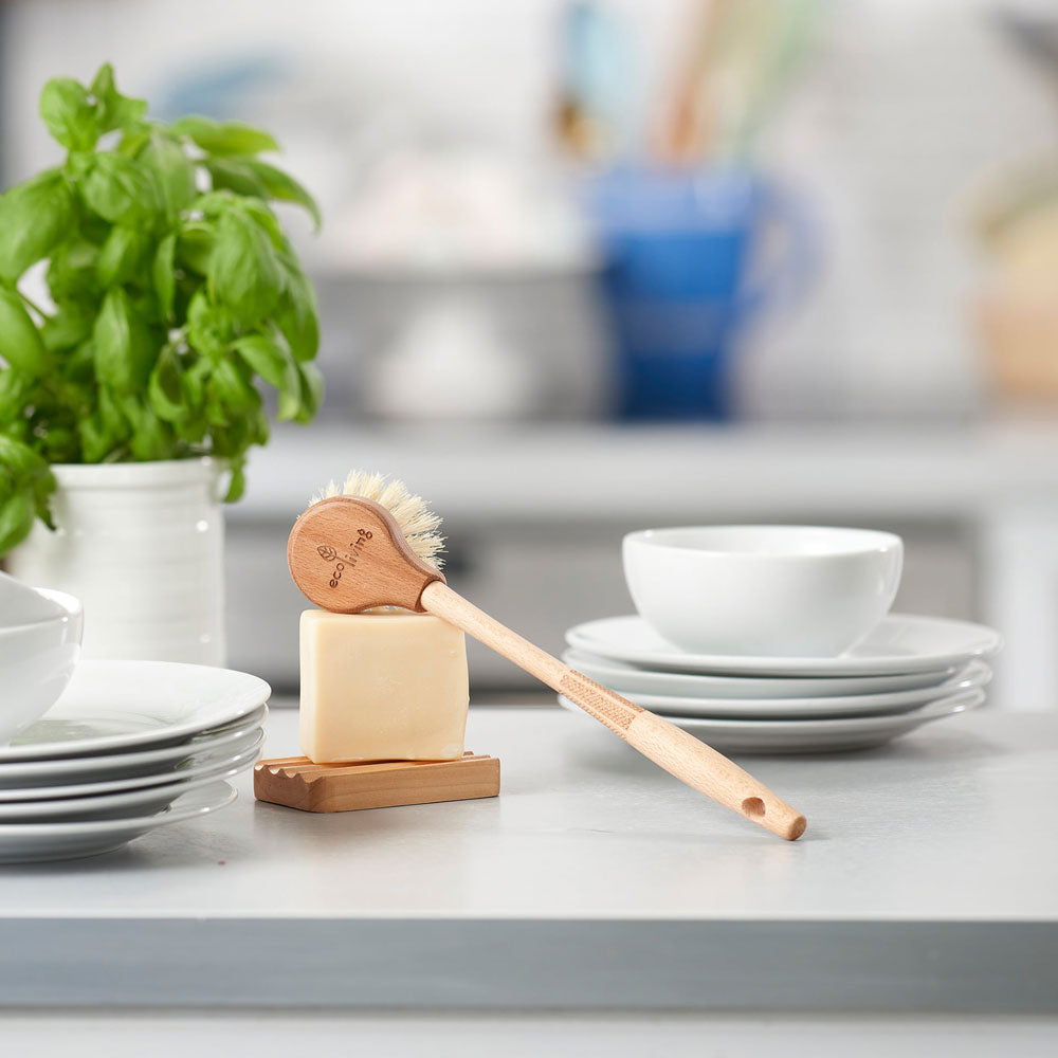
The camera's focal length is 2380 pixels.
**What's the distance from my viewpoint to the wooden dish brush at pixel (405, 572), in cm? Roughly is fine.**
89 centimetres.

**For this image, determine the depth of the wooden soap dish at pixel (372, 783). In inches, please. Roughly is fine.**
34 inches.

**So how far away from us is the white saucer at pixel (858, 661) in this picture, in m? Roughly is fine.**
0.93 metres.

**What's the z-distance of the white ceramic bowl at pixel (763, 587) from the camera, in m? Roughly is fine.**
0.93 metres.

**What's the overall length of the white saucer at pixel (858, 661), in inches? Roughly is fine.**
7 inches.

